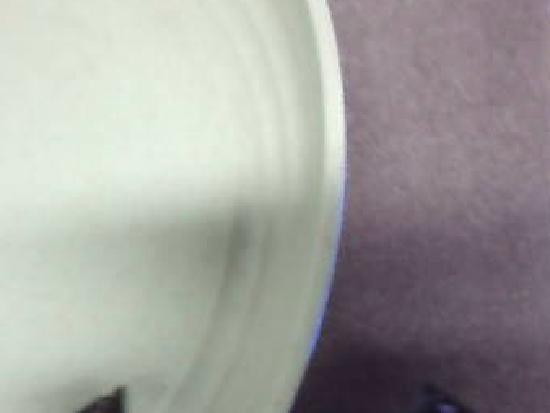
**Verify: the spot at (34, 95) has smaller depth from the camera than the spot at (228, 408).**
nope

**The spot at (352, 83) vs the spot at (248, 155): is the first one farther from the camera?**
yep

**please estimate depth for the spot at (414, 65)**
~241 mm

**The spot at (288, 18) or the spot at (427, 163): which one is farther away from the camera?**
the spot at (427, 163)

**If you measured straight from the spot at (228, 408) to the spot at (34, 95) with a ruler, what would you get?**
~107 mm

